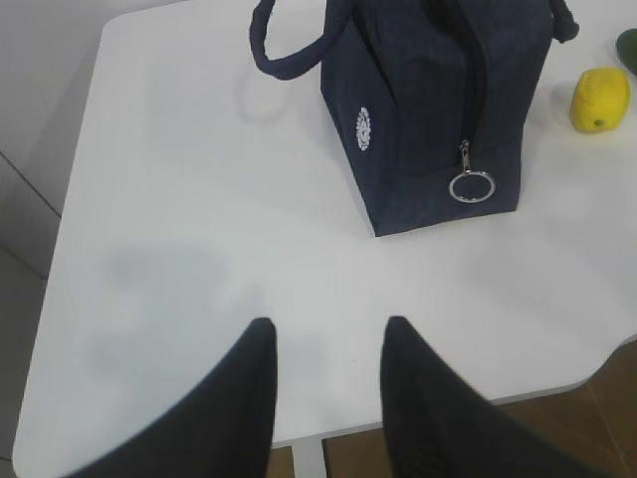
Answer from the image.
Is the bag at pixel (438,111) sitting left or right of the fingertips?
Answer: Right
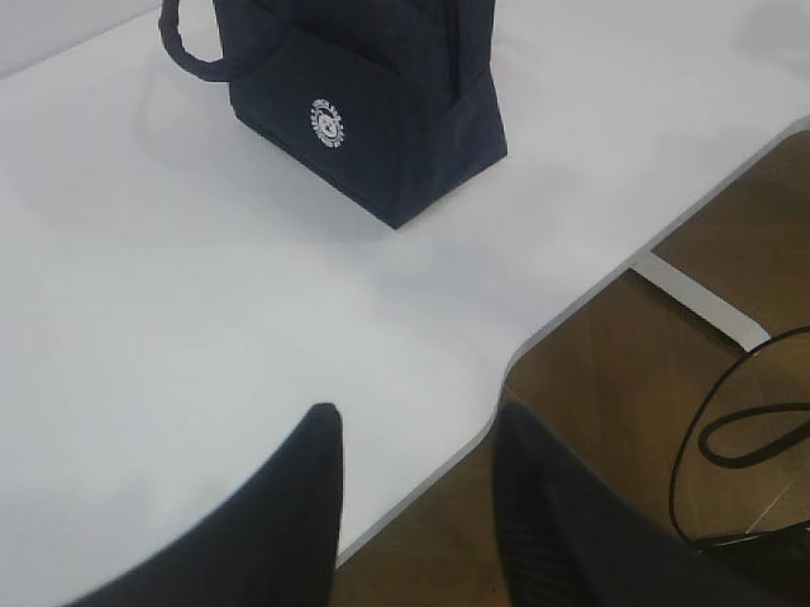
Is the lunch bag at pixel (368,103) sitting left or right of the fingertips?
Answer: Left
